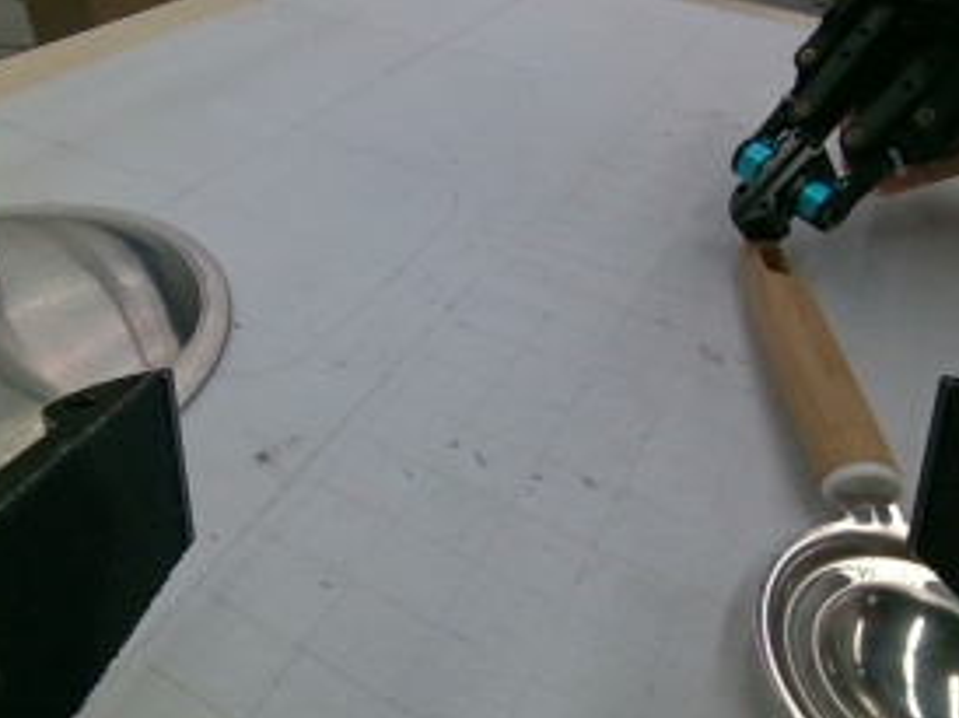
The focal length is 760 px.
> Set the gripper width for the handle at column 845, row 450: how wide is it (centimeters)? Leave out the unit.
2
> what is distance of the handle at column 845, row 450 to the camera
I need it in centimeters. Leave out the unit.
20
